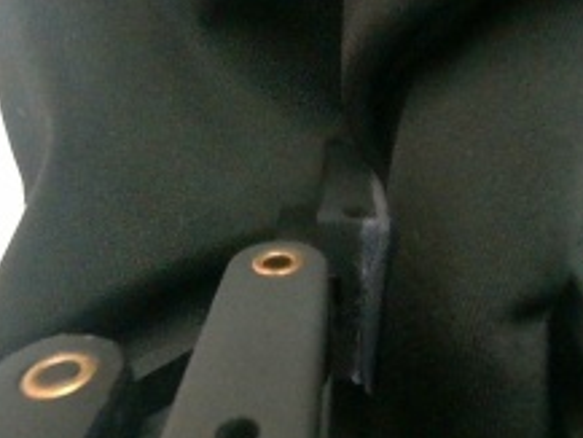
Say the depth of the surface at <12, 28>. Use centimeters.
14.6

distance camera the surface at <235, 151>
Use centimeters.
12.9

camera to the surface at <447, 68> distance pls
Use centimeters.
8.1

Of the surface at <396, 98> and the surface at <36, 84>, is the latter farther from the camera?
Yes

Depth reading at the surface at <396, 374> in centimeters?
8.4

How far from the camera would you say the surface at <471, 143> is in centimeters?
7.8

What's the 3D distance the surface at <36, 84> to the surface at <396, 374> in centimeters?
10.5

